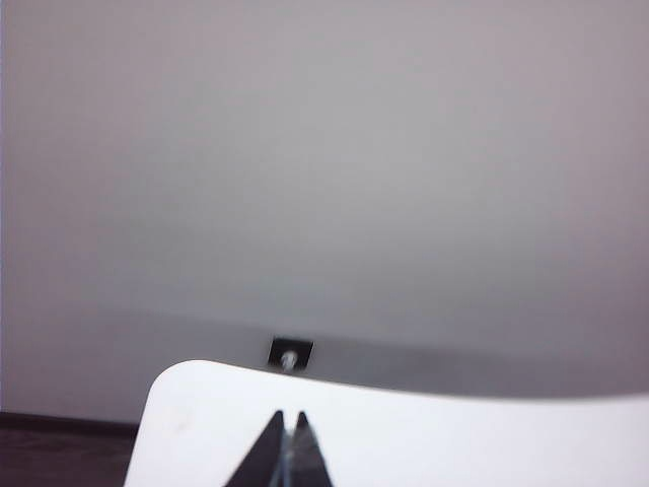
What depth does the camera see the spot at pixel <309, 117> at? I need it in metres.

That's 0.710 metres.

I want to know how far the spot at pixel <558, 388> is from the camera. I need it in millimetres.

Close to 1124 millimetres.

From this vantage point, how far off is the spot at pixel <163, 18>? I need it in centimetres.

About 62.3 centimetres from the camera.

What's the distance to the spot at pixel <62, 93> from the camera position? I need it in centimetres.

Close to 65.9 centimetres.

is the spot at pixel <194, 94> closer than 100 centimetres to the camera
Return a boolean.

true

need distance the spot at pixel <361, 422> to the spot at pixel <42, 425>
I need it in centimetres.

Around 85.9 centimetres.

